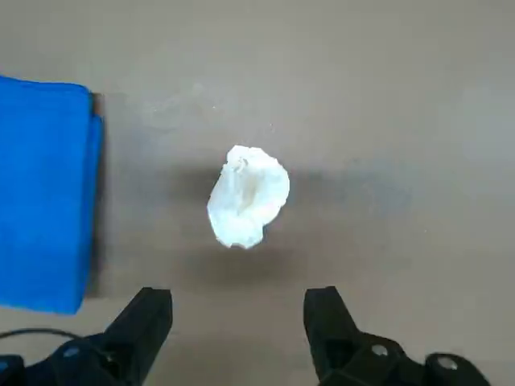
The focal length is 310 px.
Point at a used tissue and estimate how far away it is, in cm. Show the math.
Position in the image: (247, 196)
Endpoints: (228, 246), (266, 154)
Span in the image = sqrt((266 - 228)^2 + (246 - 154)^2) = 100 px
Real span ≈ 8.3 cm
Depth = focal length * real span / span in the image = 310 * 8.3 / 100 = 25.7 cm
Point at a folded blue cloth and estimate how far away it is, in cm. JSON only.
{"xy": [43, 193], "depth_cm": 23.9}
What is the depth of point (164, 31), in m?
0.26
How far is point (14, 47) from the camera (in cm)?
24.8
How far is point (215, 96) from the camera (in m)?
0.27
